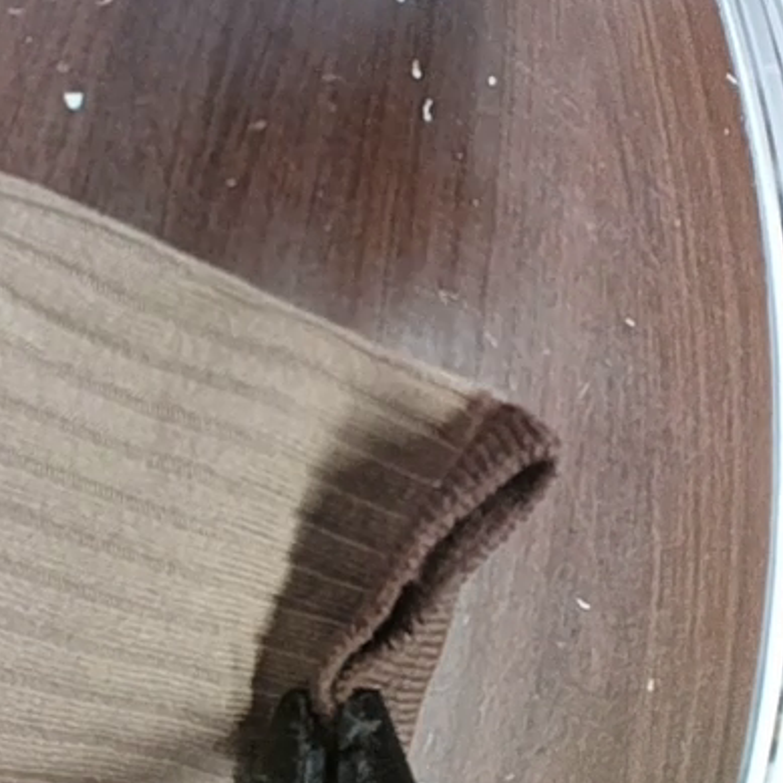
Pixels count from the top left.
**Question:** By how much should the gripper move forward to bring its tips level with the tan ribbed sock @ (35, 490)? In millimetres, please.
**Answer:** Roughly 6 millimetres.

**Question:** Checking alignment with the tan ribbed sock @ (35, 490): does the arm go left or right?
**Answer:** Left, judging by the image.

